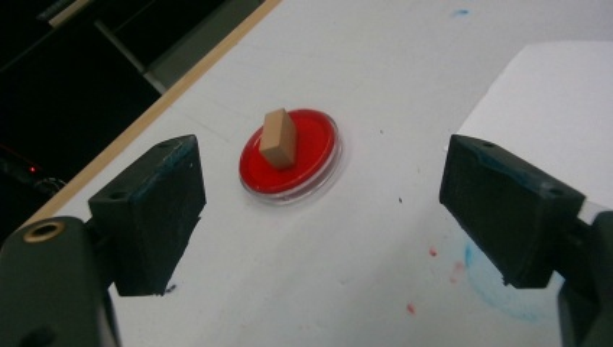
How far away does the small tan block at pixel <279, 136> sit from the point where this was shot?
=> 200 millimeters
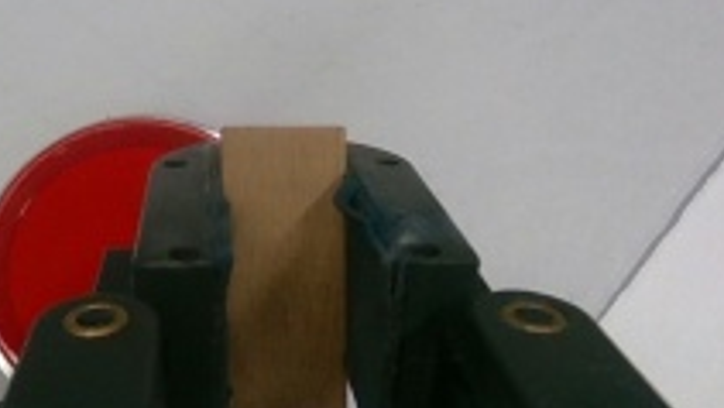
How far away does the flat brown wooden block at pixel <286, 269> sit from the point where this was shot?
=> 101 millimeters
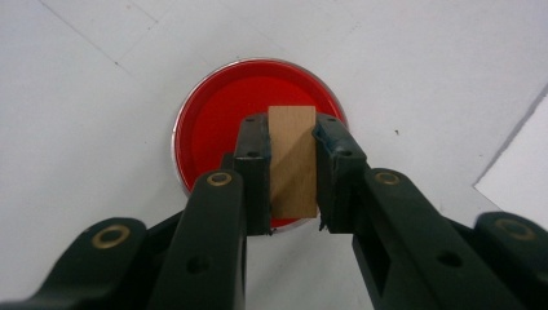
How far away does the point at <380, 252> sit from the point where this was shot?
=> 72 millimeters
